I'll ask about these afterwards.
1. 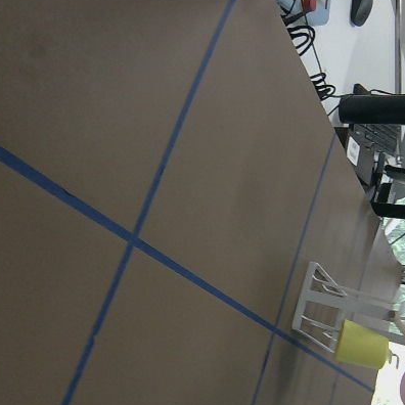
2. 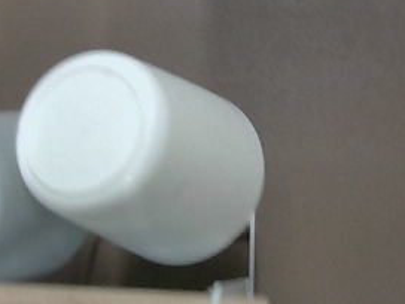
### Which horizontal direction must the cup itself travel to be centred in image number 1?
left

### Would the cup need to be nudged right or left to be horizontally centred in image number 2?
right

